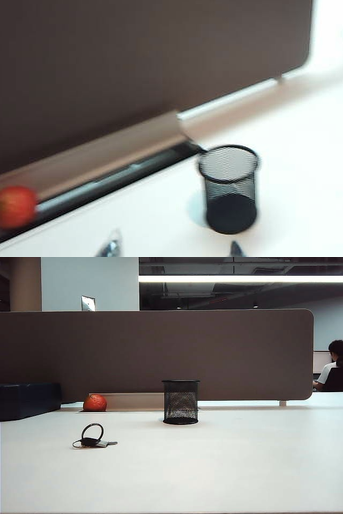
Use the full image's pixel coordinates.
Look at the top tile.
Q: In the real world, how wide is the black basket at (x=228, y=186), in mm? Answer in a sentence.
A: For the black basket at (x=228, y=186), the width is 73 mm.
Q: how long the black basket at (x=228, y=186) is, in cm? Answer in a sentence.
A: Along its longest axis, the black basket at (x=228, y=186) measures 12.7 cm.
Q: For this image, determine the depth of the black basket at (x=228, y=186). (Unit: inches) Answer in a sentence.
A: In this image, the depth of the black basket at (x=228, y=186) is roughly 19.9 in.
